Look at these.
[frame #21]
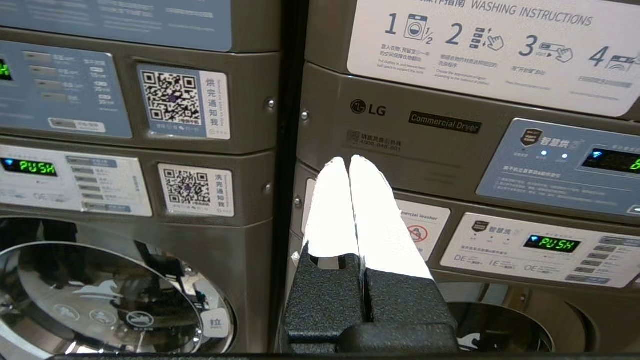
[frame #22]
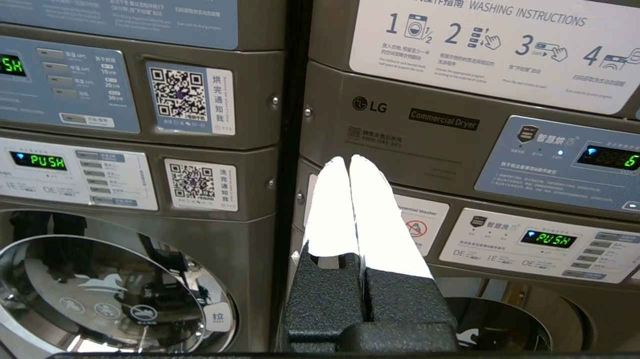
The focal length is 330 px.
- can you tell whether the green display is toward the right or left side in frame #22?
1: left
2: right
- 1
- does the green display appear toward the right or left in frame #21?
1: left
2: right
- 2
